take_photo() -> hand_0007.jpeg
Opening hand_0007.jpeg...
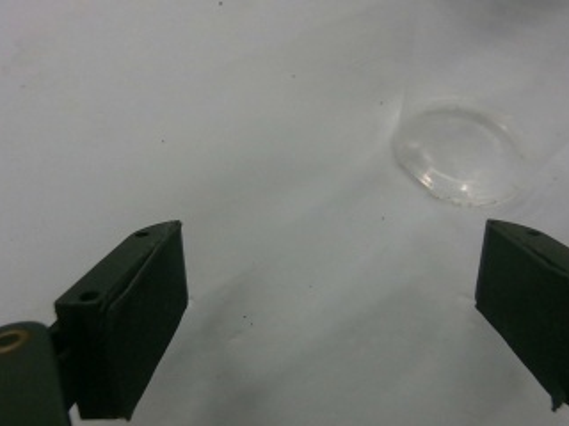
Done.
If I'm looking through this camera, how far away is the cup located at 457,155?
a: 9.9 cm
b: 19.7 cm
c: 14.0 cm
c

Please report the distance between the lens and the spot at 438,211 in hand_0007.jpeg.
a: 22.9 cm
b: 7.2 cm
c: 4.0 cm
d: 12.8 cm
d

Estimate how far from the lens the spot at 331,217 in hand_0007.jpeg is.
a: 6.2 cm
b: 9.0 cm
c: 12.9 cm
c

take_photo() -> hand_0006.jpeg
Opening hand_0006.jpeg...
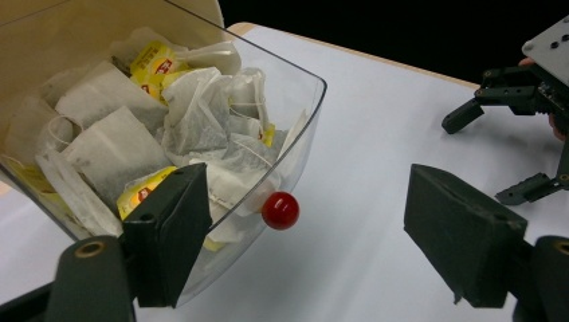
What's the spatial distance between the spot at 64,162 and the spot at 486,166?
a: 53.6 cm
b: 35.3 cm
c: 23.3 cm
b

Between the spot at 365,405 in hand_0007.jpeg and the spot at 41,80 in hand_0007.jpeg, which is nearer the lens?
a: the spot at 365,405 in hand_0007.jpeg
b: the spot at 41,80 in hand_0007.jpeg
a

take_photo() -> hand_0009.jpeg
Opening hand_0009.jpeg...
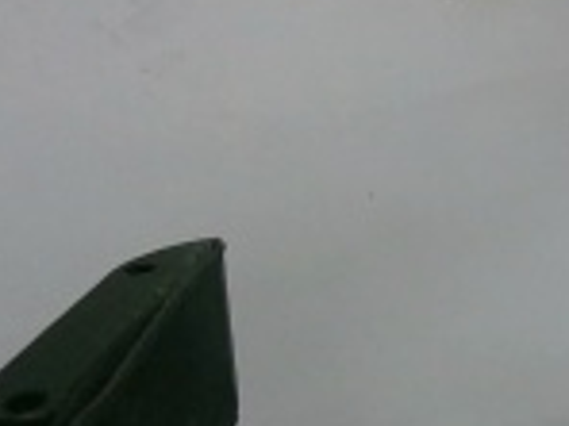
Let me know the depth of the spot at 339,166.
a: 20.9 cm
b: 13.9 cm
a

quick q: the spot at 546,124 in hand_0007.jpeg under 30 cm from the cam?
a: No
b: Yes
b

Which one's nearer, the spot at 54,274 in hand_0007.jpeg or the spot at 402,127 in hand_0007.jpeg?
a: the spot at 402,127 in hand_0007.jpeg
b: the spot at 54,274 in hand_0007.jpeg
b

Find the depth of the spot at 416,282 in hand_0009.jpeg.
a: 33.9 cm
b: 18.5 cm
b

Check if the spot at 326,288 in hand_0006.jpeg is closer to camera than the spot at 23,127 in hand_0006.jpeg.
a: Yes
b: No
b

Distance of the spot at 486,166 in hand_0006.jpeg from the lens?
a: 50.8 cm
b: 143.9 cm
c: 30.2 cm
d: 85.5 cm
c

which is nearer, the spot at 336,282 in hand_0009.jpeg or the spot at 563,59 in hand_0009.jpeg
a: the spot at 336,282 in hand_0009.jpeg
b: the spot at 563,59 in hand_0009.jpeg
a

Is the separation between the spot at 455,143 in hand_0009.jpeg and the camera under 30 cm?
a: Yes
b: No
a

